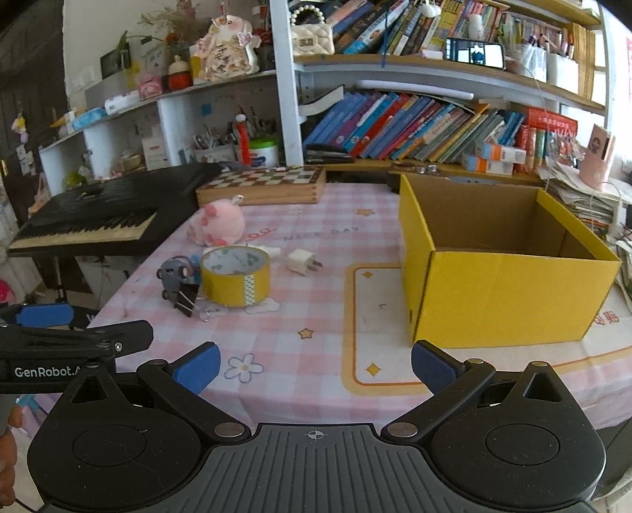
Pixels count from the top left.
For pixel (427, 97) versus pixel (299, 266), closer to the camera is pixel (299, 266).
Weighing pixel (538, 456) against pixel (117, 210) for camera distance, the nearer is pixel (538, 456).
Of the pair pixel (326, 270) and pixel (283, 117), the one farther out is pixel (283, 117).
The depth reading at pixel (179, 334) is 32.1 centimetres.
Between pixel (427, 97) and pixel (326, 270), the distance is 58.1 centimetres.
